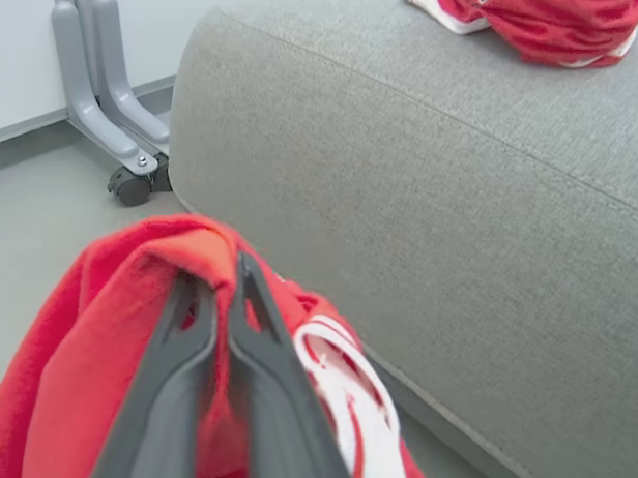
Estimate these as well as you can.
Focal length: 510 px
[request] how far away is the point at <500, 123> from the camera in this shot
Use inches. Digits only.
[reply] 14.3
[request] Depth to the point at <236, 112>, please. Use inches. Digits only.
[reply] 18.0
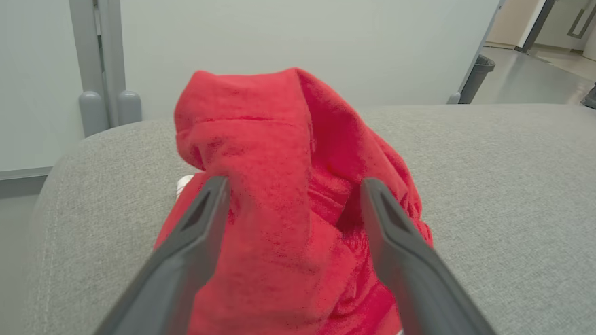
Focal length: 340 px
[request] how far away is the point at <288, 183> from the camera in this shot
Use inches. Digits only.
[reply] 4.6
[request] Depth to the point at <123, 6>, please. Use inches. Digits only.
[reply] 21.2
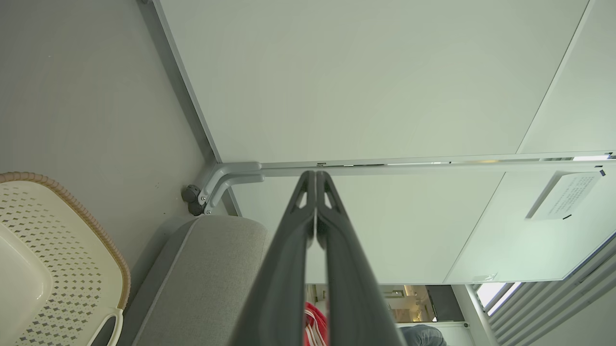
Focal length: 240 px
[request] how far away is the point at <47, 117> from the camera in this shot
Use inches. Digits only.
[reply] 16.3
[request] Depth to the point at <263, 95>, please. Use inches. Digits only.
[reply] 30.0
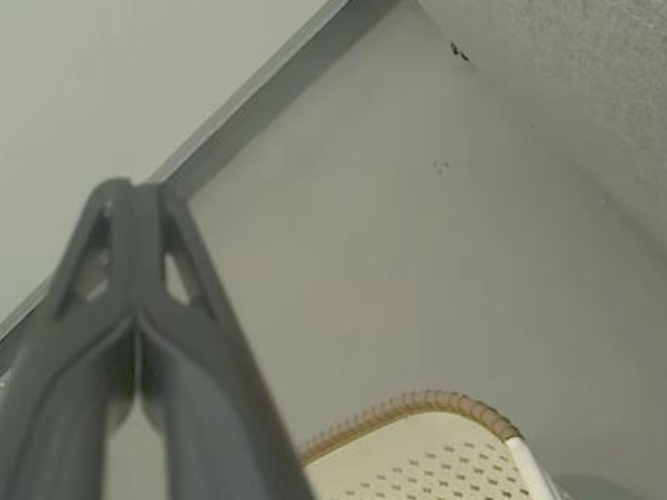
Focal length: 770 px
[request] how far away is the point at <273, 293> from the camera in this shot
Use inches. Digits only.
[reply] 33.4
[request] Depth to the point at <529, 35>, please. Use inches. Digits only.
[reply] 14.2
